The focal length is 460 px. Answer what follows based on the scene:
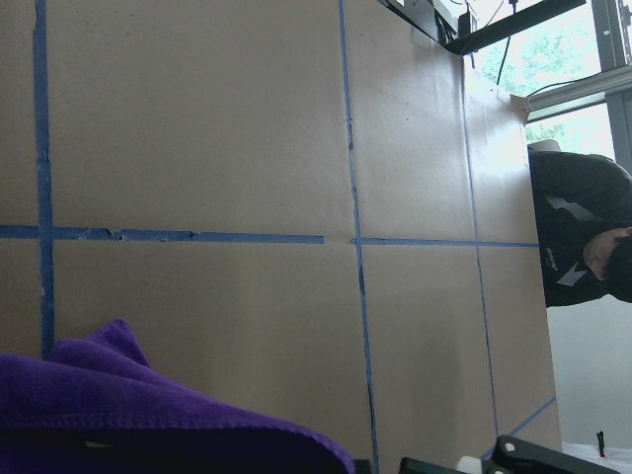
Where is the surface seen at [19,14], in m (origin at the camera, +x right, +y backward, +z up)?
(-0.230, -0.353, 0.175)

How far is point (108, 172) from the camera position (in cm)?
39.1

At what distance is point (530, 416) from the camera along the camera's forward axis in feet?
3.44

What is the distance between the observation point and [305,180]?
57.6cm

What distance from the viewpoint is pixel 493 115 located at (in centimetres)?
110.5

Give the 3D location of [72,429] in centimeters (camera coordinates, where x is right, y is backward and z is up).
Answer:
(-13.8, -25.9, -10.7)

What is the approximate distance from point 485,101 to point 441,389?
680mm

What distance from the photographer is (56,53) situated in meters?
0.37

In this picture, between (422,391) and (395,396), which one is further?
(422,391)

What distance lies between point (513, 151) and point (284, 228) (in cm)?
87.3

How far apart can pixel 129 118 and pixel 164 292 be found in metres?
0.16

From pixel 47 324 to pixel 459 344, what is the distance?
68.4 centimetres

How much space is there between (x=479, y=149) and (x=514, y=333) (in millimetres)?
421

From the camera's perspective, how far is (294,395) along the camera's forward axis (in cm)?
51.8

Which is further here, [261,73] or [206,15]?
[261,73]

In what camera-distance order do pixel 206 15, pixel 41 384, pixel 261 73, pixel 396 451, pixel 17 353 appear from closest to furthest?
pixel 41 384
pixel 17 353
pixel 206 15
pixel 261 73
pixel 396 451

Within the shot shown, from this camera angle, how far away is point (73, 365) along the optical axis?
325mm

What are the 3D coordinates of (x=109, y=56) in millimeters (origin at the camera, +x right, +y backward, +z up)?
(-182, -403, 161)

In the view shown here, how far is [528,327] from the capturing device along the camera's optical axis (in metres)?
1.11

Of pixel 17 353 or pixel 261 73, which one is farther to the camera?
pixel 261 73

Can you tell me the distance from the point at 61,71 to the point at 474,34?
3.033ft

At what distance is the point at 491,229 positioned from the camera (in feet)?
3.31

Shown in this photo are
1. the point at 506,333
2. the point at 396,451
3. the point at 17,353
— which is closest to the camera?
the point at 17,353
